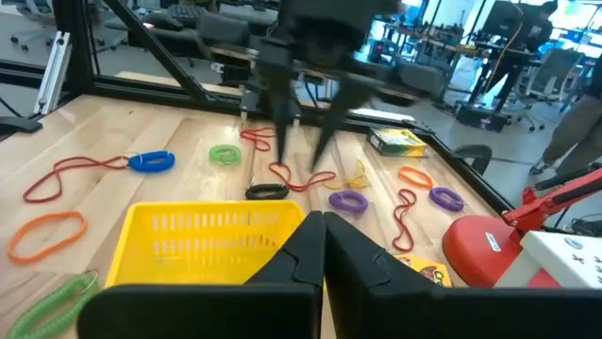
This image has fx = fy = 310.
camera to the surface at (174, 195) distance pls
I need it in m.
0.371 meters
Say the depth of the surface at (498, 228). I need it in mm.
393 millimeters
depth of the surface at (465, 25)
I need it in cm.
370.7 centimeters
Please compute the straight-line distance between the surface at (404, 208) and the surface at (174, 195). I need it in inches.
12.4 inches
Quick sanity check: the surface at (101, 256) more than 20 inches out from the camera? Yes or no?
No
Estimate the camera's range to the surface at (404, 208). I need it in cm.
44.5 centimeters
